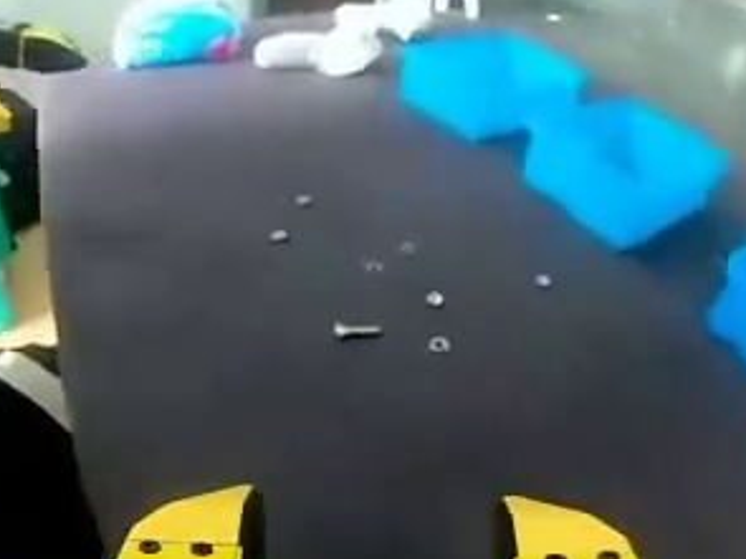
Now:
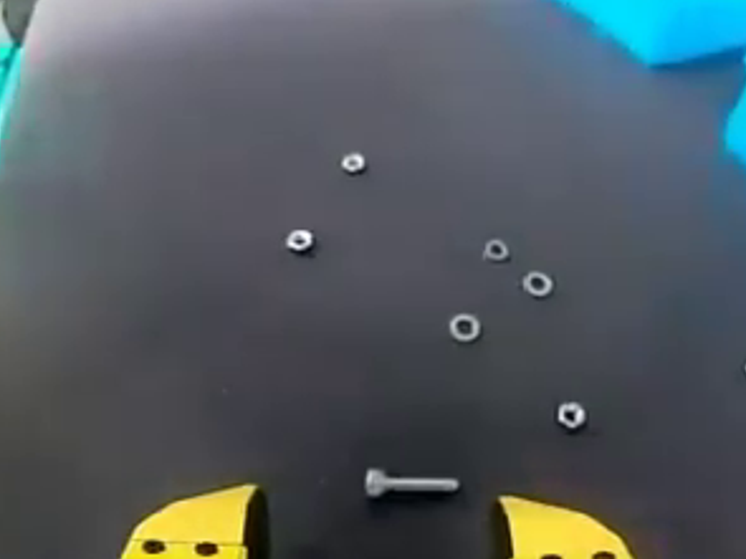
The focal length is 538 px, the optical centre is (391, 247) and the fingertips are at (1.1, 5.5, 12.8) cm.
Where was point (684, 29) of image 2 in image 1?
[498, 114]
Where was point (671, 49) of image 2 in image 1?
[490, 127]
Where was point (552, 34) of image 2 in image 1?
[416, 131]
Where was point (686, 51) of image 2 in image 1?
[501, 128]
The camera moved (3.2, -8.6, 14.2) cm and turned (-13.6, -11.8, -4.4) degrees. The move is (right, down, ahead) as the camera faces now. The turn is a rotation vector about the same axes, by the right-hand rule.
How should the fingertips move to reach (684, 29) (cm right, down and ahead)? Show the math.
Match in image 1: (498, 114)
Lens distortion: too large to triangulate
Depth by eye ≈ 24.9 cm
Right of the camera ≈ 16.2 cm
Down from the camera ≈ -12.2 cm
From the fingertips = (right, down, depth) - fingertips = (16.2, -12.2, 24.9) - (1.1, 5.5, 12.8) = (15.1, -17.7, 12.1) cm
Would closing now pinch that exact spot? no
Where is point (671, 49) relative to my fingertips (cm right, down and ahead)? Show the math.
Match in image 1: (490, 127)
Lens distortion: too large to triangulate
Depth by eye ≈ 25.6 cm
Right of the camera ≈ 15.6 cm
Down from the camera ≈ -11.1 cm
From the fingertips = (right, down, depth) - fingertips = (15.6, -11.1, 25.6) - (1.1, 5.5, 12.8) = (14.5, -16.6, 12.8) cm
Would closing now pinch that exact spot? no
